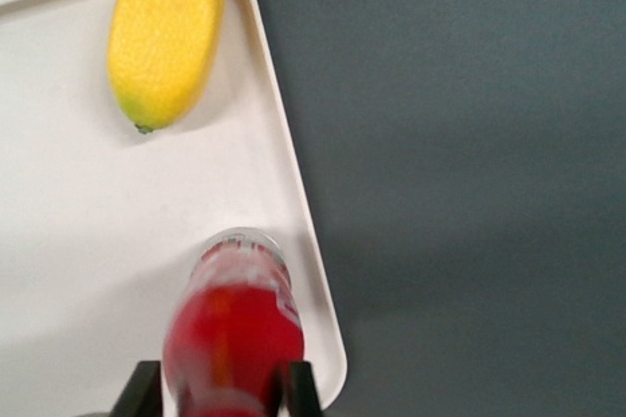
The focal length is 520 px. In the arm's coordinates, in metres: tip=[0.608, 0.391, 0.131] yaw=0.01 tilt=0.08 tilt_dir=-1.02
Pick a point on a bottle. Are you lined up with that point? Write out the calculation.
Bottle: at (236, 325)
Where the gripper would land: (217, 388)
Gap right in the picture ~ 0.006 m
Gap up in the picture ~ 0.018 m
Picture right, in the arm's axes = (cos(yaw), sin(yaw)) = (cos(0.01), sin(0.01)) = (1.000, 0.010)
Picture up, in the arm's axes = (-sin(yaw), cos(yaw)) = (-0.010, 1.000)
Move = gap right * picture right + gap up * picture up = 0.006 * (1.000, 0.010) + 0.018 * (-0.010, 1.000) = (0.006, 0.018) m
Goal = tip + move = (0.608, 0.391) + (0.006, 0.018) = (0.614, 0.409) m
Length of the move = sqrt(0.006**2 + 0.018**2) = 0.019 m
Lined up (within 0.02 m)? 0.019 < 0.02, so yes
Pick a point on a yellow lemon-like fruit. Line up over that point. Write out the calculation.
Yellow lemon-like fruit: at (165, 28)
Where the gripper would land: (217, 388)
Gap right in the picture ~ -0.020 m
Gap up in the picture ~ 0.116 m
Picture right, in the arm's axes = (cos(yaw), sin(yaw)) = (cos(0.01), sin(0.01)) = (1.000, 0.010)
Picture up, in the arm's axes = (-sin(yaw), cos(yaw)) = (-0.010, 1.000)
Move = gap right * picture right + gap up * picture up = -0.020 * (1.000, 0.010) + 0.116 * (-0.010, 1.000) = (-0.021, 0.116) m
Goal = tip + move = (0.608, 0.391) + (-0.021, 0.116) = (0.587, 0.507) m
Length of the move = sqrt((-0.021)**2 + 0.116**2) = 0.118 m
Lined up to begin with (within 0.02 m)? 0.118 >= 0.02, so no
